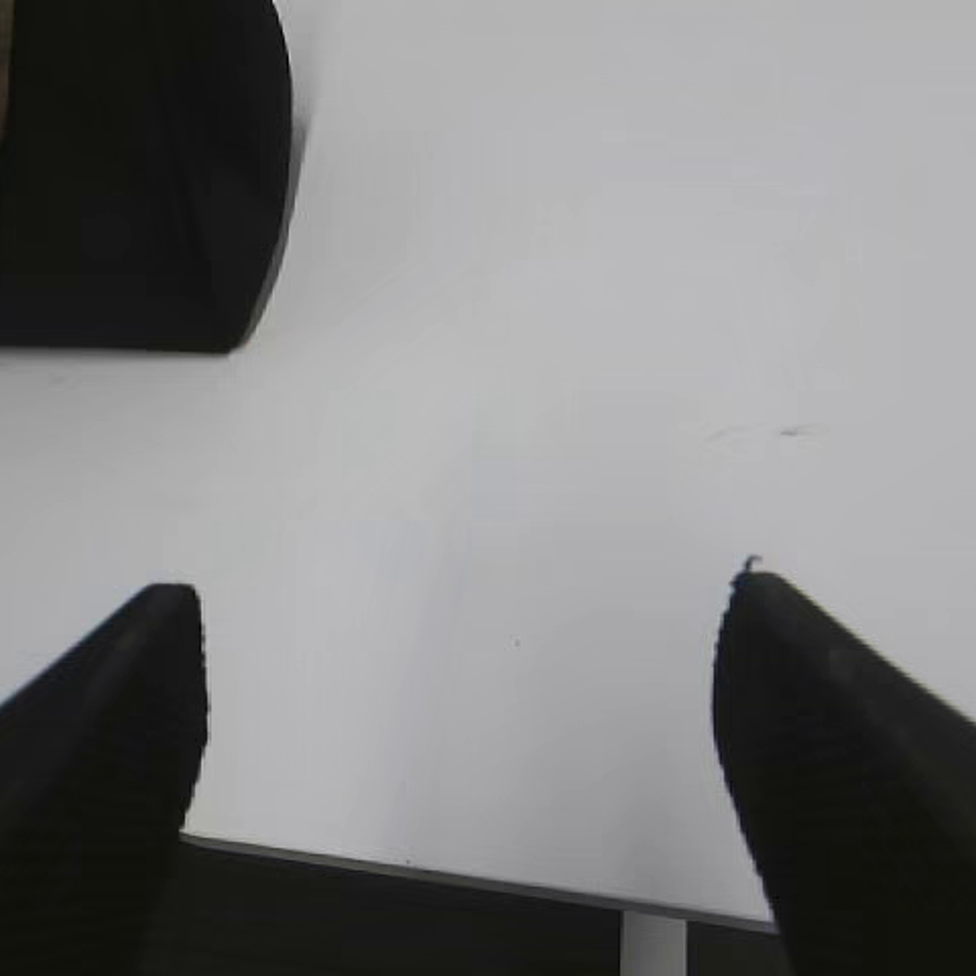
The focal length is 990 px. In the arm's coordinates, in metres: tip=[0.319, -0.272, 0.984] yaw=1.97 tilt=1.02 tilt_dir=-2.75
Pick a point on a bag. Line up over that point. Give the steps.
Bag: at (129, 186)
Where the gripper would land: (447, 935)
Error right in the image ≈ -0.113 m
Error up in the image ≈ 0.236 m
Image right, in the arm's axes = (cos(yaw), sin(yaw)) = (cos(1.97), sin(1.97)) = (-0.389, 0.921)
Image up, in the arm's axes = (-sin(yaw), cos(yaw)) = (-0.921, -0.389)
Move = error right × image right + error up × image up = -0.113 × (-0.389, 0.921) + 0.236 × (-0.921, -0.389) = (-0.173, -0.196) m
Target = tip + move = (0.319, -0.272) + (-0.173, -0.196) = (0.146, -0.468) m
Length of the move = √((-0.173)² + (-0.196)²) = 0.261 m
Lined up already (within 0.02 m)? 0.261 ≥ 0.02, so no
